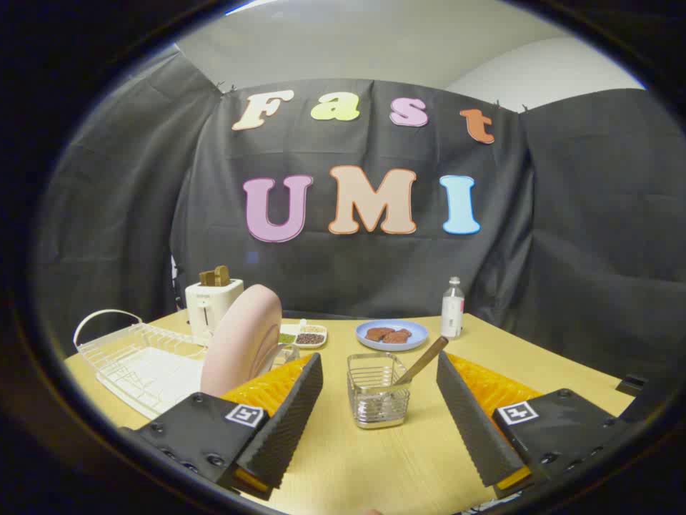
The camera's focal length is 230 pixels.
**Question:** Of point x=464, y=126 and point x=396, y=403, which is a longer way from the camera?
**Answer:** Point x=464, y=126.

**Question:** Tell me the distance between the camera and point x=527, y=306.
**Answer:** 847 mm.

**Question:** Give me the depth of point x=495, y=299.
**Answer:** 889 mm.

**Question:** Judging from the image, how far is point x=420, y=425 from point x=495, y=299?
**Answer:** 893 mm.

**Question:** Is the distance from the camera to point x=559, y=384 smaller than the distance from the camera to point x=264, y=225? Reply YES or NO.
**Answer:** YES.

**Question:** Could you work out the distance between point x=527, y=306 and point x=559, y=384?
**Answer:** 813 mm.

